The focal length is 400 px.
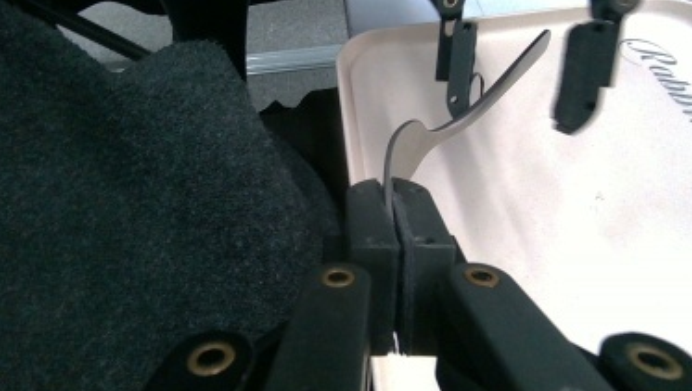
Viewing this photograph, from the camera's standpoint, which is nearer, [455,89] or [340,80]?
[455,89]

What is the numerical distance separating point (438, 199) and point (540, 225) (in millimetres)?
54

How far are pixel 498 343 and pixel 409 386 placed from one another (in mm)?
133

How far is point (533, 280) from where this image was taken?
0.637 feet

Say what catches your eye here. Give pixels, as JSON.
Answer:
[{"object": "fork", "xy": [499, 88]}]

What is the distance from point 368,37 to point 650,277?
0.741ft

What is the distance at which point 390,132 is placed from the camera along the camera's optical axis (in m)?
0.25

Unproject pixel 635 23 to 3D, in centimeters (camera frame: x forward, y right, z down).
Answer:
(29.0, 21.2, -12.7)

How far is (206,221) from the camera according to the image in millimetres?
202

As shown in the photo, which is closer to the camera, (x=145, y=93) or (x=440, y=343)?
(x=440, y=343)

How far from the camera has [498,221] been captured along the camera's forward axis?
21.3 cm

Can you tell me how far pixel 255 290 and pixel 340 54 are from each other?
177mm

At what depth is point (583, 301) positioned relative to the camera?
7.36 inches

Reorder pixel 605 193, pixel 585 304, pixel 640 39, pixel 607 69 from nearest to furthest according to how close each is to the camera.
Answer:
pixel 607 69
pixel 585 304
pixel 605 193
pixel 640 39

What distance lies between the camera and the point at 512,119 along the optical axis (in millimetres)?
251

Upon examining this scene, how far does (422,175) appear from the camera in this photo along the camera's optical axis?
23.4cm

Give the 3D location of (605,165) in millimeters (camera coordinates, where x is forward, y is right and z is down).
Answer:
(227, 148, -17)

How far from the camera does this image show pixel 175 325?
182 mm
